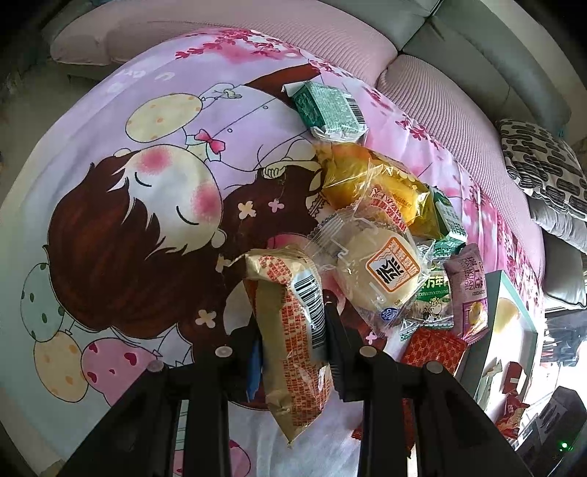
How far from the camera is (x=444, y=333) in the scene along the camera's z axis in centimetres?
16.1

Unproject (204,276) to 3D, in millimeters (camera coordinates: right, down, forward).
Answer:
(-57, 16, 137)

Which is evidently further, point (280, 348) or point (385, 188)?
point (385, 188)

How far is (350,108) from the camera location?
169 millimetres

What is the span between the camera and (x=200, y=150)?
5.71 inches

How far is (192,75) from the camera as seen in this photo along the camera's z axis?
16.0 cm

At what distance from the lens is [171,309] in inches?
4.92

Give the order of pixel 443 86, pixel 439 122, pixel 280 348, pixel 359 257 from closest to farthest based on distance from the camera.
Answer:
pixel 280 348 → pixel 359 257 → pixel 439 122 → pixel 443 86

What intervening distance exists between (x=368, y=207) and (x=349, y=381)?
0.09 m

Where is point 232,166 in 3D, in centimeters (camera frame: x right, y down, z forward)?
(-4.4, -6.3, 15.2)

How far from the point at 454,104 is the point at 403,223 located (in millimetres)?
516

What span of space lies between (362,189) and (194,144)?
124 millimetres

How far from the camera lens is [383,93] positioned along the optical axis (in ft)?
1.02

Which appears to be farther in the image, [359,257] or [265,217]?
[265,217]

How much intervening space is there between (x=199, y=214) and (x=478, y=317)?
0.26m

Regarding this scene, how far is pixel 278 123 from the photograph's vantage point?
0.17 m

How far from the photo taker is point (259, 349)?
3.58 inches

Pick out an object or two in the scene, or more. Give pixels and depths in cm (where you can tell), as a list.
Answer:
- pink sofa cushion [263,16]
- red foil packet [433,348]: 15.9 cm
- green packet [330,108]: 15.9 cm
- cartoon-print cloth [146,220]: 12.8 cm
